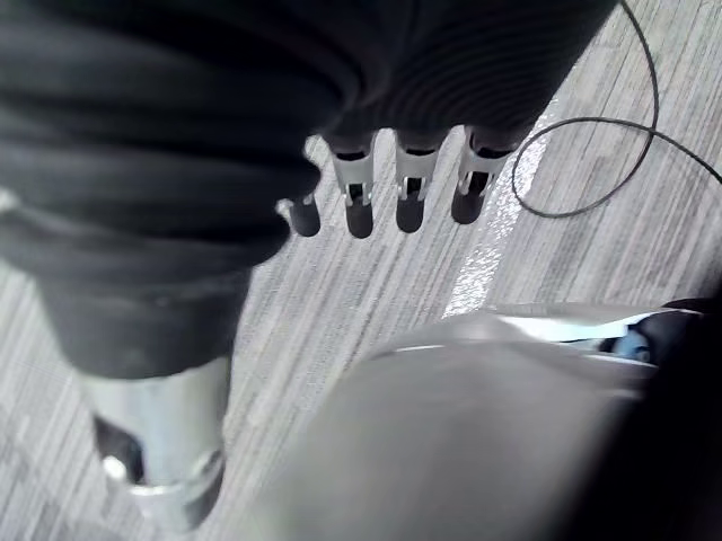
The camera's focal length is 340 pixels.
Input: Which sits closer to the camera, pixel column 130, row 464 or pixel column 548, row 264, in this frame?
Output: pixel column 130, row 464
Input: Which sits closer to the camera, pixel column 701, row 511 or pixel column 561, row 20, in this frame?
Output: pixel column 561, row 20
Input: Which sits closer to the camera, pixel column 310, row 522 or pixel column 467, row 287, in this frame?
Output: pixel column 310, row 522
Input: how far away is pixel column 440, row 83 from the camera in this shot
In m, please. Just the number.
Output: 0.07
